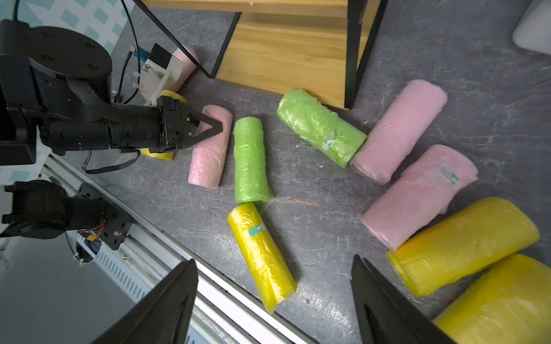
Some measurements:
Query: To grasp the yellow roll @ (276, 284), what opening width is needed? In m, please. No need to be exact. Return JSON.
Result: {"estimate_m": 0.05}
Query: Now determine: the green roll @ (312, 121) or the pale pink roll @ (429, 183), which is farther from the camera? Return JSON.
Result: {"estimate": "green roll"}
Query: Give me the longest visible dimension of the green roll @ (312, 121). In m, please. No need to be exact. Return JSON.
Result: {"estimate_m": 0.14}
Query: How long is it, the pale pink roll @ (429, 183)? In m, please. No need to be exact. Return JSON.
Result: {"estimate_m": 0.13}
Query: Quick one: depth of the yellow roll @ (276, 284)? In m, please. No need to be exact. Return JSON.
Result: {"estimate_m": 0.26}
